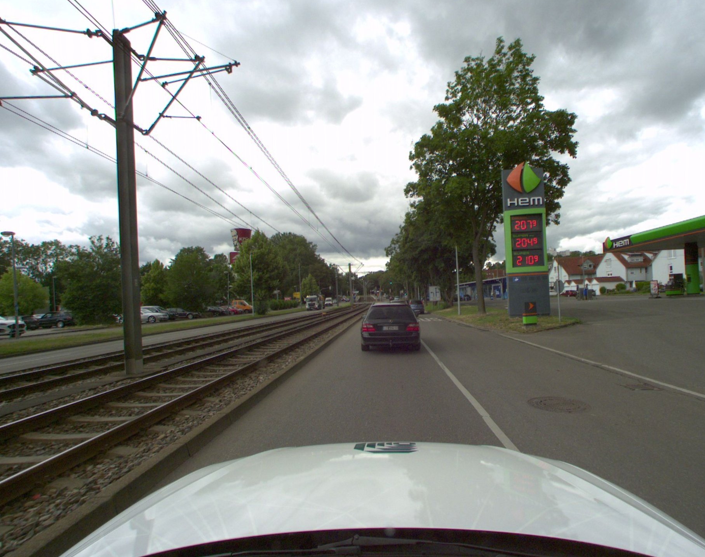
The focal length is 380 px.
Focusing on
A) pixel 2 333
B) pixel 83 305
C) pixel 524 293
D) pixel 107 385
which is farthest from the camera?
pixel 83 305

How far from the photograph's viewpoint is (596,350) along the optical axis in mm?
9574

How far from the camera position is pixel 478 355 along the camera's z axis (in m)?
9.86

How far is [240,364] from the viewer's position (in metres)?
9.47

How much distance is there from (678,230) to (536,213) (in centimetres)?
1586

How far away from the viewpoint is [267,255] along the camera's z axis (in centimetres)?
5363

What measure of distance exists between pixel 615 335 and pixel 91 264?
35.4 m

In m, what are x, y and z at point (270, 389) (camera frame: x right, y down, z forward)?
(-1.37, 1.86, 6.40)

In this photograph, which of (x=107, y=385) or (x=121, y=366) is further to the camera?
(x=121, y=366)

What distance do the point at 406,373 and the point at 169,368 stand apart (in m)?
5.56

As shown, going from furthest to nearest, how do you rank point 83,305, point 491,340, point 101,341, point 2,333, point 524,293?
point 83,305 > point 2,333 > point 101,341 > point 524,293 > point 491,340

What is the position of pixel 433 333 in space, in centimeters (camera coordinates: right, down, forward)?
(364, 243, 1637)

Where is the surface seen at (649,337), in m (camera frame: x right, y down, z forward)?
(8.91, 1.74, 10.58)

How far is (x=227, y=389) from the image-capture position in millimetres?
6533

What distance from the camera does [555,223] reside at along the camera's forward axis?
2435 cm

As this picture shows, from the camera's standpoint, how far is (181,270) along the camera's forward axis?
4697 cm

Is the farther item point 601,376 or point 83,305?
point 83,305

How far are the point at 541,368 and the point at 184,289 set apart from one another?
47.0m

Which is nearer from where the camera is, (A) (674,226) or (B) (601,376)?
(B) (601,376)

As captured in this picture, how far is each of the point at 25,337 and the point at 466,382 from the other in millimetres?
27513

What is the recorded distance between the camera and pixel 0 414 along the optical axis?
5.49 m

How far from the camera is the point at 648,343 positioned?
32.2ft

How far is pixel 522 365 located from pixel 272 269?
1866 inches
